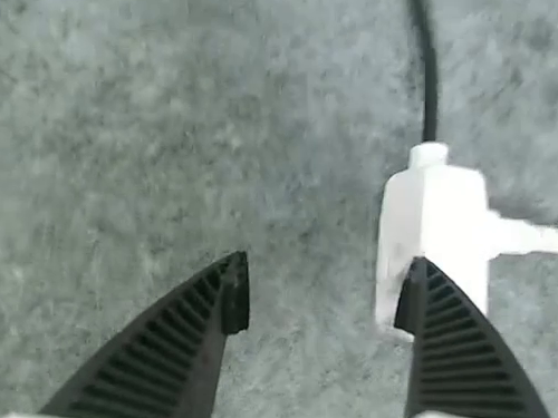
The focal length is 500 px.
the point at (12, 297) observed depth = 14.9 cm
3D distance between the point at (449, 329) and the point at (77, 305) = 10.6 cm
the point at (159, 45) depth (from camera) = 16.1 cm
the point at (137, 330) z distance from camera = 9.8 cm
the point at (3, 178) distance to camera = 15.1 cm
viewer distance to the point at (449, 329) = 10.0 cm
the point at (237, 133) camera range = 16.2 cm
